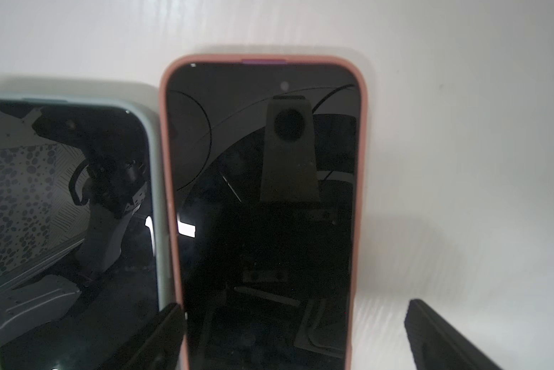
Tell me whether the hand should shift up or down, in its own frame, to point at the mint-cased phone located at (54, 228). up
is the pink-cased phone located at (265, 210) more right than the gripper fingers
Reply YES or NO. NO
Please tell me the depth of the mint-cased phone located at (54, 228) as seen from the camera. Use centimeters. 9.3 cm
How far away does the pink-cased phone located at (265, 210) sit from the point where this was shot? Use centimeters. 9.6 cm
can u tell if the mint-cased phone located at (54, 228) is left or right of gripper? left
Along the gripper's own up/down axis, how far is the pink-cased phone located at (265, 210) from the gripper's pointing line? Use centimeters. 3.4 cm up
